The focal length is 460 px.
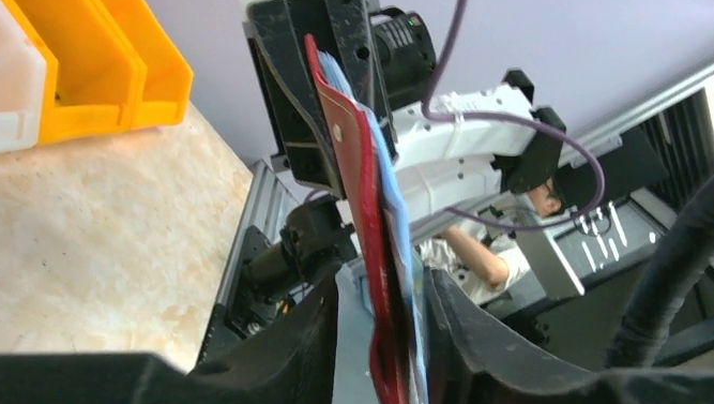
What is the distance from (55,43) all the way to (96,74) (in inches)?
1.87

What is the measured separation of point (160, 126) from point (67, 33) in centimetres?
16.6

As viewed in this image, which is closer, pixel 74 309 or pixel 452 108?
pixel 74 309

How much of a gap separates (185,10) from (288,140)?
575 mm

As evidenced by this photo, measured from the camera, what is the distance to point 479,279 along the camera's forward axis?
4.946ft

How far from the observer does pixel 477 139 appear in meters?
0.47

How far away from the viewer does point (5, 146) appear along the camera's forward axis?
348 mm

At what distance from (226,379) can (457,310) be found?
0.06m

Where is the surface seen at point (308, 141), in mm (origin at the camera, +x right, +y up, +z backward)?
(-27, 34, -270)

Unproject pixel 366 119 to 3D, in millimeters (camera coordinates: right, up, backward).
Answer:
(3, 22, -126)

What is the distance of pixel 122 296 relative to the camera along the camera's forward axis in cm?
40.8

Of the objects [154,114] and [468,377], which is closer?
[468,377]

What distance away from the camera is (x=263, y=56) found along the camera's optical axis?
0.26 m

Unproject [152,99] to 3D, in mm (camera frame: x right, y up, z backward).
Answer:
(-247, 124, -580)

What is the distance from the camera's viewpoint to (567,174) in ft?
3.16

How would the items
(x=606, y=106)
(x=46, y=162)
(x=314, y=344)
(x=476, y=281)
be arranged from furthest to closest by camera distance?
1. (x=476, y=281)
2. (x=606, y=106)
3. (x=46, y=162)
4. (x=314, y=344)

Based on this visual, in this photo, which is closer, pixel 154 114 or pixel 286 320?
pixel 286 320

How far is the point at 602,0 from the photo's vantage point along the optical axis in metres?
0.74

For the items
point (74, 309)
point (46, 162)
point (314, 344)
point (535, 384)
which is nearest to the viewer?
point (535, 384)

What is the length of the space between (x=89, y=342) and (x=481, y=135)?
387 millimetres

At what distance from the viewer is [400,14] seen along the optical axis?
35.3 cm

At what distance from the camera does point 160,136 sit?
60.2 cm

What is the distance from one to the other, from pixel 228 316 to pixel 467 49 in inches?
22.35
